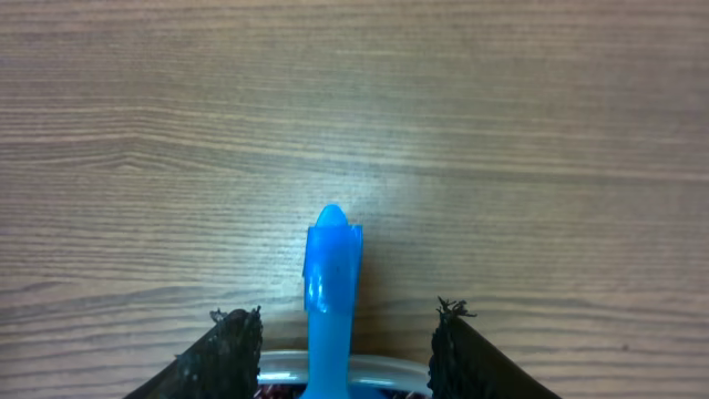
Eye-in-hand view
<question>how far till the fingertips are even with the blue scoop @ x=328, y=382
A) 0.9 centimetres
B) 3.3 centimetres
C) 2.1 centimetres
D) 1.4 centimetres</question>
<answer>B</answer>
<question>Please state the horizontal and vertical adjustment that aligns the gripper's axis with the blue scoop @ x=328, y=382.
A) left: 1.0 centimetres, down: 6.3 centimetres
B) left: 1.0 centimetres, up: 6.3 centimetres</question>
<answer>A</answer>
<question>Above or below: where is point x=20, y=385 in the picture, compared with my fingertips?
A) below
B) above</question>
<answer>A</answer>
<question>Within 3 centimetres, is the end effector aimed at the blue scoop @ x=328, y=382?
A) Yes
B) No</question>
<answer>B</answer>
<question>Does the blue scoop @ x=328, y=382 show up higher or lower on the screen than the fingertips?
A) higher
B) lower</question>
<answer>B</answer>
